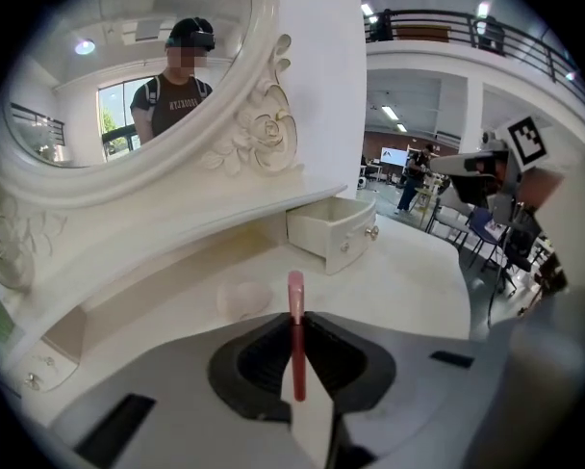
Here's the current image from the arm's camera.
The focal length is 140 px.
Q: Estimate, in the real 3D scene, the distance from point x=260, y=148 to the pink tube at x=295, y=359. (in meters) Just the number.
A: 0.311
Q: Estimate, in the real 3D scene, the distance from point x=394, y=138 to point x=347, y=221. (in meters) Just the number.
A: 5.280
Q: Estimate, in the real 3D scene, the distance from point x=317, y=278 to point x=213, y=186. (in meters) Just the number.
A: 0.227
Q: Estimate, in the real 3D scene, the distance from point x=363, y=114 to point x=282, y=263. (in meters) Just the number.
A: 0.827
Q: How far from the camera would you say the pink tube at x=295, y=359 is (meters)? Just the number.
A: 0.089
